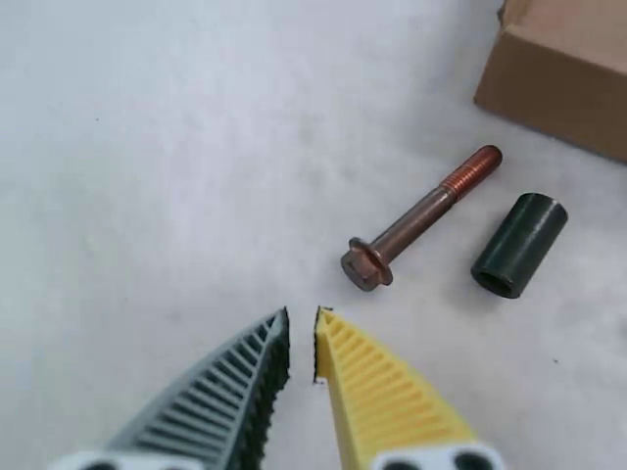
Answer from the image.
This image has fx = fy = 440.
Input: Let me know the depth of the cardboard box at pixel (563, 82). Tell me briefly.
Output: It's about 14.2 cm away.
Input: Let me know the depth of pixel (550, 99). Tell me briefly.
Output: It's about 15.2 cm away.
Input: Let me know the depth of pixel (50, 430). Tell me briefly.
Output: It's about 14.9 cm away.
